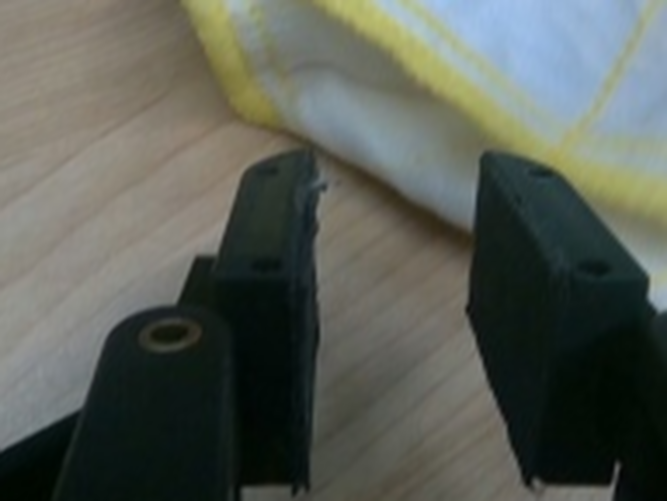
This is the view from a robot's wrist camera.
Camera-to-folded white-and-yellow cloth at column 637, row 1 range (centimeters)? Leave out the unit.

12.4

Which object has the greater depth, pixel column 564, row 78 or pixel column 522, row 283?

pixel column 564, row 78

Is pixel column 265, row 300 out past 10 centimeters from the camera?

no

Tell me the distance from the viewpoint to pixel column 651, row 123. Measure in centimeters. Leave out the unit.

11.4

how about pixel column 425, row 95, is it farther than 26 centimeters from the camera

no

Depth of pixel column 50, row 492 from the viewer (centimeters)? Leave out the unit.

6.7

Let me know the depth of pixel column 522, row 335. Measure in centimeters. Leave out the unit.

8.2

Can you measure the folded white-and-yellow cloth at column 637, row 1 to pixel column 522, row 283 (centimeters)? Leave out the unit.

6.9

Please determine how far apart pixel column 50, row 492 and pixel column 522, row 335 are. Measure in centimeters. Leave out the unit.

4.9

